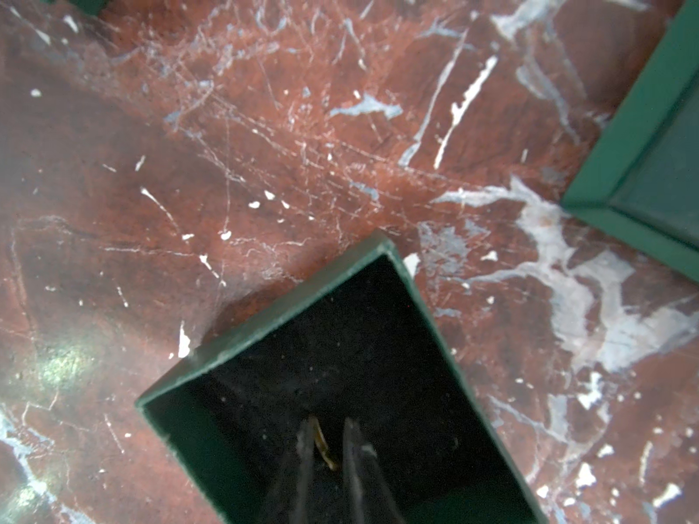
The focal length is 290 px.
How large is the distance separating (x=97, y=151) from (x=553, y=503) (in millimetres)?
206

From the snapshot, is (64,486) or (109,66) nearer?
(109,66)

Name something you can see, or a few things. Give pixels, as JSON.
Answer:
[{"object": "thin gold ring", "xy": [322, 442]}, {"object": "lift-off lid box", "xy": [280, 313]}]

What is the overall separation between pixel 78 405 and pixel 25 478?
0.166 ft

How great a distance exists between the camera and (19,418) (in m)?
0.117

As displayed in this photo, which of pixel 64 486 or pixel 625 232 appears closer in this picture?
pixel 625 232

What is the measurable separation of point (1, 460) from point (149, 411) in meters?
0.123

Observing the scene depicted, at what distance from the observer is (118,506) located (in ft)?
0.408

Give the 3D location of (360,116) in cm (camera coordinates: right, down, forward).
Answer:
(0.3, -4.3, 9.4)

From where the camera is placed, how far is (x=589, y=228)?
0.100 meters

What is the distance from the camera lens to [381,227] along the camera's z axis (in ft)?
0.330

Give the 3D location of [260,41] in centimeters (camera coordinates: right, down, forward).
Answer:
(-2.8, -6.4, 9.1)

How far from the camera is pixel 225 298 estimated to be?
0.106 m

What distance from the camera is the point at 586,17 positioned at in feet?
0.293

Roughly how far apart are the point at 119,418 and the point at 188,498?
44mm

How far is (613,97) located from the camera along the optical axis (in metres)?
0.093

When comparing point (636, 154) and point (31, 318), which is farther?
point (31, 318)

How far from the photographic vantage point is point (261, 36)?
90 mm
